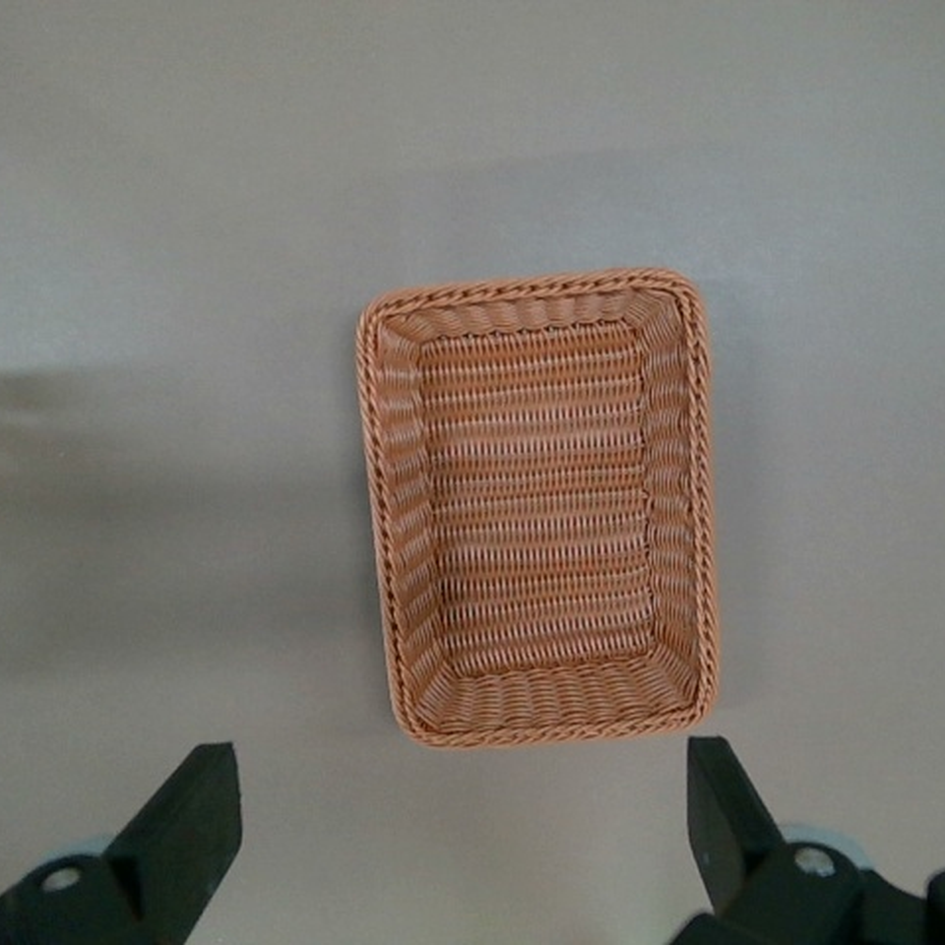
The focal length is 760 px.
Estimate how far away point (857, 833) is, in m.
0.641
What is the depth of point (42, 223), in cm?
58.0
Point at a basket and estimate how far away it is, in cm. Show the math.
Pixel: (534, 408)
Endpoints: (526, 281), (564, 738)
Apparent span = √((564 − 526)² + (738 − 281)²) = 459 px
Real span ≈ 33.7 cm
Depth = focal length × real span ÷ apparent span = 760 × 33.7 ÷ 459 = 55.8 cm
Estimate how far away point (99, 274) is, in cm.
58.5
